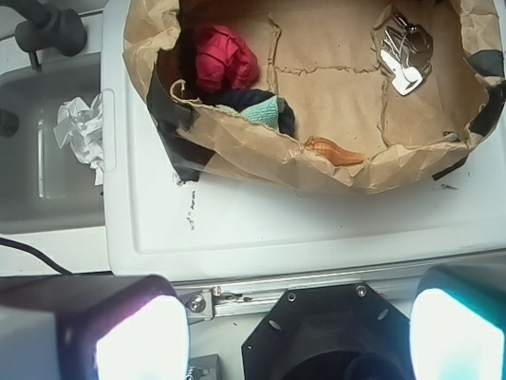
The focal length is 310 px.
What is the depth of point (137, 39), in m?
0.197
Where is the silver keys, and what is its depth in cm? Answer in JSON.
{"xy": [405, 56], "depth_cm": 29.5}
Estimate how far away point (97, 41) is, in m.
0.314
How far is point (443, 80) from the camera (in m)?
0.292
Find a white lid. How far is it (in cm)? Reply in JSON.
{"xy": [332, 228], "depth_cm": 28.5}
